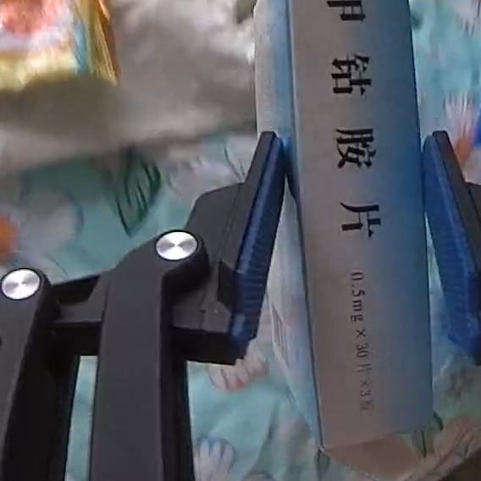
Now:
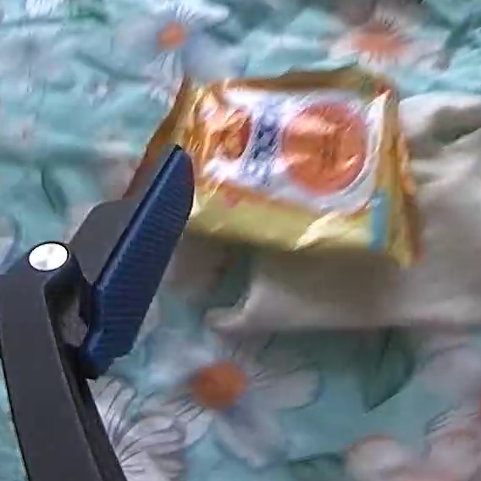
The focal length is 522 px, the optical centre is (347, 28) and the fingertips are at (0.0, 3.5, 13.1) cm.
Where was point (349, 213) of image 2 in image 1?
[56, 46]
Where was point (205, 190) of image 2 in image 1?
out of view
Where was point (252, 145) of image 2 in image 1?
out of view
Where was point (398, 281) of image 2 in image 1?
[121, 102]
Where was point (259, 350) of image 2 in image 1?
[19, 196]
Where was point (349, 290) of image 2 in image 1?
[78, 118]
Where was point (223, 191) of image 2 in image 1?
out of view
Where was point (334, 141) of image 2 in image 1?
out of view
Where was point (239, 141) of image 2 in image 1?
out of view
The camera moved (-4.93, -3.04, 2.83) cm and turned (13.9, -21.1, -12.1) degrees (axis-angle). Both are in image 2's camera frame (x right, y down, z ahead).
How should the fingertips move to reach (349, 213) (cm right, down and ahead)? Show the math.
In image 1: (56, 46)
Lens distortion: too large to triangulate
Depth by eye ≈ 18.9 cm
Right of the camera ≈ 0.1 cm
Down from the camera ≈ 7.0 cm
Offset = (right, down, depth) - fingertips = (0.1, 7.0, 18.9) - (0.0, 3.5, 13.1) = (0.1, 3.5, 5.8) cm
Is that point where the fingertips would close? no
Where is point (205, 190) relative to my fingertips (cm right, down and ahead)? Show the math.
In image 1: out of view, so can't triangulate
Depth by eye ≈ 18.9 cm
Right of the camera ≈ -5.5 cm
Down from the camera ≈ 6.2 cm
Offset = (right, down, depth) - fingertips = (-5.5, 6.2, 18.9) - (0.0, 3.5, 13.1) = (-5.5, 2.7, 5.8) cm
Is that point where the fingertips would close? no
